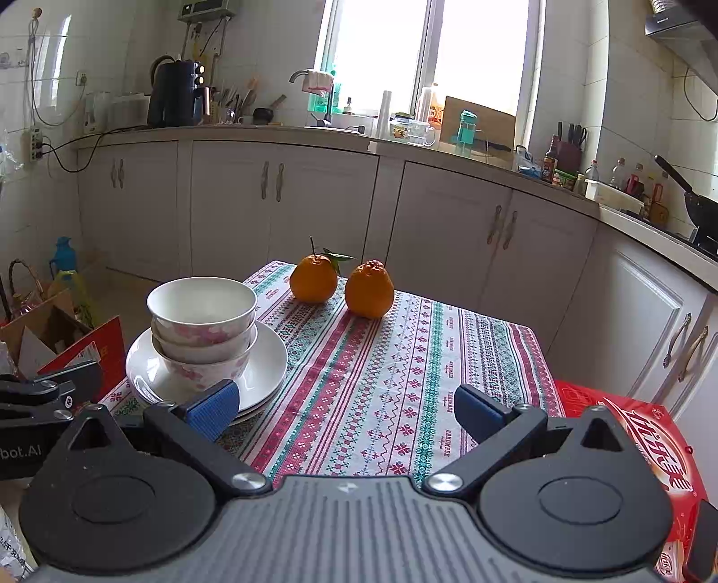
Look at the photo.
**Question:** what's the real distance the oranges at (369, 290) to the plates at (265, 372)
I need it in inches. Tell me briefly.
**Answer:** Close to 8.7 inches.

**Question:** please estimate depth for the oranges at (369, 290)
I need it in inches. Tell me briefly.
**Answer:** 20.3 inches.

**Question:** Are the camera and the plates at (265, 372) separated by more than 30 inches?
**Answer:** no

**Question:** which is deeper the spot at pixel (163, 294) or the spot at pixel (475, 222)
Tell me briefly.
**Answer:** I'd go with the spot at pixel (475, 222).

